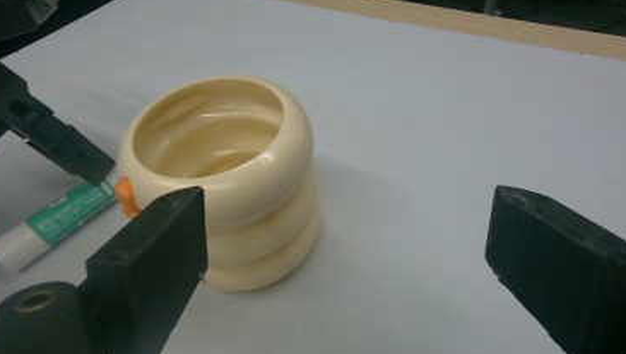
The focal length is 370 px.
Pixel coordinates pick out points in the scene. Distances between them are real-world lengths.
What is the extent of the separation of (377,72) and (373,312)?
0.796ft

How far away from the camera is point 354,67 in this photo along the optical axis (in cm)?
38.2

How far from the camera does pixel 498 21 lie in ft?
1.499

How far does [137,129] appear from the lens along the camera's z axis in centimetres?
19.1

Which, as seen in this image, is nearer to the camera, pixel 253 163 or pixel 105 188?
pixel 253 163

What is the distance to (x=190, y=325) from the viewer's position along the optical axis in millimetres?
220

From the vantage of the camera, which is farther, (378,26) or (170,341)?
(378,26)

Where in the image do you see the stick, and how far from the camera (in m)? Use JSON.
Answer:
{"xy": [50, 224], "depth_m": 0.253}

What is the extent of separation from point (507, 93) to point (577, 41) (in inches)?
6.19

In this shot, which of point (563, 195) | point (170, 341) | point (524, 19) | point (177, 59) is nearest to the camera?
point (170, 341)

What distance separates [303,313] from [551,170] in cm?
20.8

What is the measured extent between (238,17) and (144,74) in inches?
5.76

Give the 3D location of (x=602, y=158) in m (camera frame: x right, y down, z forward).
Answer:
(0.217, -0.014, 0.277)

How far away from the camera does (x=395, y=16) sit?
0.487 m

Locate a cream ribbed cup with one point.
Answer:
(223, 166)

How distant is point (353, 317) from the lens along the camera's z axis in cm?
21.6

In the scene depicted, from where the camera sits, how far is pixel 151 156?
202 mm

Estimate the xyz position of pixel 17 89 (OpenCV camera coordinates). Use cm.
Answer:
(-16.7, -4.9, 21.0)

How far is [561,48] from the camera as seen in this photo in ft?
1.322
